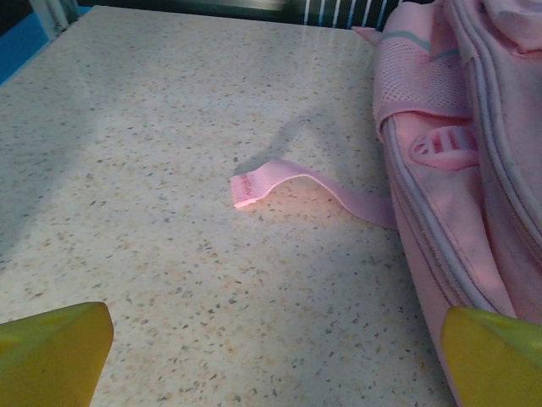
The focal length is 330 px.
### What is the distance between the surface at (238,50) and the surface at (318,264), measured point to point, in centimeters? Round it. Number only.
26

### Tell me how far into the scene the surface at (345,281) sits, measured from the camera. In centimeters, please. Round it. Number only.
19

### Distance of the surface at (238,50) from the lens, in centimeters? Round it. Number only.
35

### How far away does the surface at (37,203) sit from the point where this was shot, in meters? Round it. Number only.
0.21

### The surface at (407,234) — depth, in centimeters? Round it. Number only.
17

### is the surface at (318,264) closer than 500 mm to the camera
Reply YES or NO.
YES

